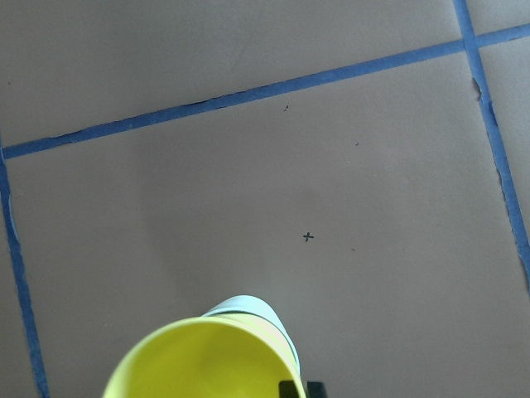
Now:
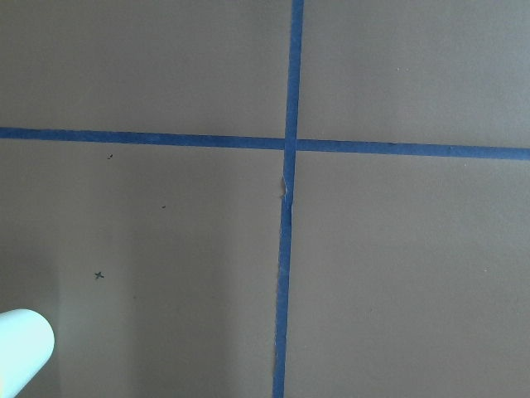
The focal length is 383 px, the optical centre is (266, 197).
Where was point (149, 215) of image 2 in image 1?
[344, 157]
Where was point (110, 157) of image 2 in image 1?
[286, 108]
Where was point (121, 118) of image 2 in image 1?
[287, 66]
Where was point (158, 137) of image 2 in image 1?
[331, 73]
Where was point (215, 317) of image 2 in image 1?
[446, 246]
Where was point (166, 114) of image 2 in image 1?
[332, 48]
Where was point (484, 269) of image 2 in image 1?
out of view
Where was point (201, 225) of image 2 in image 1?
[402, 151]
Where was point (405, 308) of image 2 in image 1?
out of view
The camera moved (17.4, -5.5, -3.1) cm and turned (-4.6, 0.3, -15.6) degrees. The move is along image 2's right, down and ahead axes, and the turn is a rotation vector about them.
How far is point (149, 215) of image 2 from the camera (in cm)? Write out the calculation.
Match in image 1: (344, 157)
Lens distortion: small
Corrected for the turn = (344, 157) rotated by (4.6, -0.3, 15.6) degrees = (355, 149)
Parallax in x = 355 − 149 = 206 px
Pixels from centre = 355 − 266 = 89 px
Depth = (focal length × move right − pixels from centre × move ahead) ÷ parallax = (383 × 17.4 − 89 × (-3.1)) ÷ 206 = (6664.2 − (-275.9)) ÷ 206 = 6940.1 ÷ 206 = 33.7 cm
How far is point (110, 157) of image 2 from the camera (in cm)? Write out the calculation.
Match in image 1: (286, 108)
Lens distortion: small
Corrected for the turn = (286, 108) rotated by (4.6, -0.3, 15.6) degrees = (312, 84)
Parallax in x = 312 − 110 = 202 px
Pixels from centre = 312 − 266 = 46 px
Depth = (focal length × move right − pixels from centre × move ahead) ÷ parallax = (383 × 17.4 − 46 × (-3.1)) ÷ 202 = (6664.2 − (-142.6)) ÷ 202 = 6806.8 ÷ 202 = 33.7 cm
